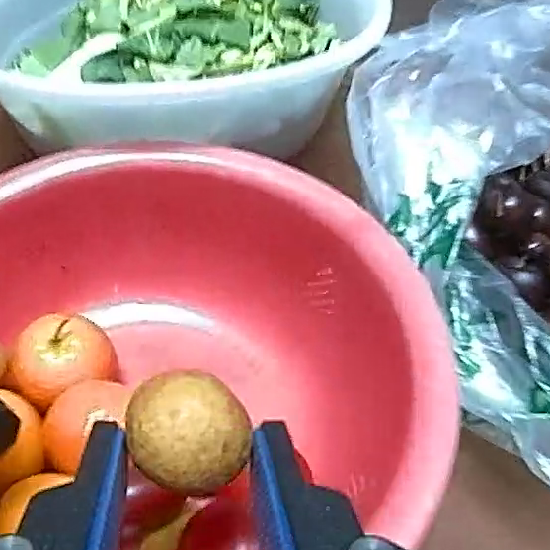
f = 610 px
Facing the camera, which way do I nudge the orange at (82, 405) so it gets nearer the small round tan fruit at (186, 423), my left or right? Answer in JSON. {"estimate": "left"}
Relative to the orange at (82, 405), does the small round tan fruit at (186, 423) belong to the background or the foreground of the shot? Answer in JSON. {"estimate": "the foreground"}
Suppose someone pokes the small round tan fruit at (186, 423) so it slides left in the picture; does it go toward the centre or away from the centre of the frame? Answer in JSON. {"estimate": "away from the centre"}
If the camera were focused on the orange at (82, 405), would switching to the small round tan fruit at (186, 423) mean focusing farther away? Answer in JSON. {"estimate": "no"}
